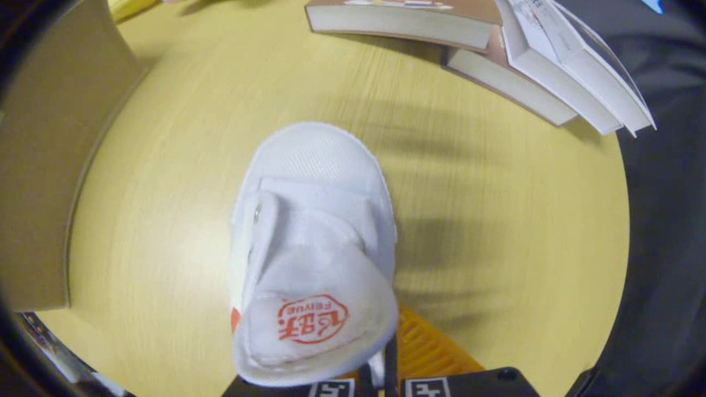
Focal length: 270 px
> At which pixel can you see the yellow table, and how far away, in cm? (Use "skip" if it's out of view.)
(503, 231), 20.0 cm
